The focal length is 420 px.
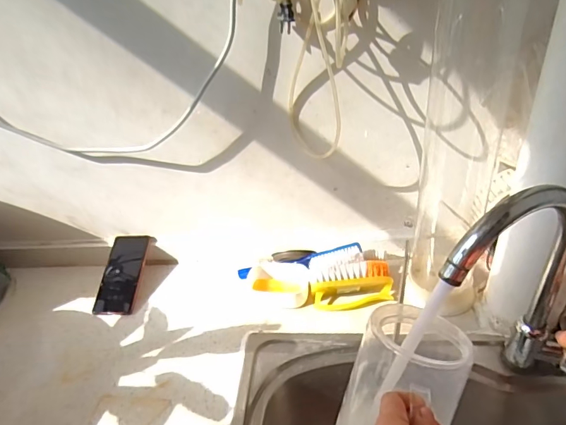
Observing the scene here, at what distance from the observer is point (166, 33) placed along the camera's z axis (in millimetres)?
611

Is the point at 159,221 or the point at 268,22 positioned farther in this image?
the point at 159,221

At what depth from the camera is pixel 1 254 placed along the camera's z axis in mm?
821

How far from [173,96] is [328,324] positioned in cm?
43.9

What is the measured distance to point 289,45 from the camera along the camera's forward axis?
1.979ft

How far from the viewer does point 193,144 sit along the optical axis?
71.1 centimetres

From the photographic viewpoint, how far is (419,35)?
23.02 inches

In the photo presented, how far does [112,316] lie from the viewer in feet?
2.409

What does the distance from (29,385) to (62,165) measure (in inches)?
14.36

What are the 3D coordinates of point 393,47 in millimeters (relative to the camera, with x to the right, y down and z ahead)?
(158, -237, 601)

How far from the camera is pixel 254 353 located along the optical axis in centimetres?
64.4

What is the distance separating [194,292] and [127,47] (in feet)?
1.394

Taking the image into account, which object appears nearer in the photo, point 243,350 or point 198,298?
point 243,350

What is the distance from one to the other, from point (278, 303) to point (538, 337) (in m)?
0.384

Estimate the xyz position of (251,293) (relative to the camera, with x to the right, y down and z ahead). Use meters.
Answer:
(-0.057, 0.143, 0.744)

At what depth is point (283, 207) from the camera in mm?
766

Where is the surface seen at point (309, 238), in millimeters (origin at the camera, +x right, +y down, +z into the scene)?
(50, 49, 795)

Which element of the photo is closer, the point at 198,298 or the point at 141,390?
the point at 141,390

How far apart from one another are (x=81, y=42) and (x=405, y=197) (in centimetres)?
57.8

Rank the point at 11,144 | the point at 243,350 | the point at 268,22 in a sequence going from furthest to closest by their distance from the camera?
the point at 11,144
the point at 243,350
the point at 268,22

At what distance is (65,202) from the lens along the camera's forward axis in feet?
2.596

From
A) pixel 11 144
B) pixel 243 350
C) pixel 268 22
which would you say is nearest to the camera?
pixel 268 22

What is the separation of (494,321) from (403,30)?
455 mm
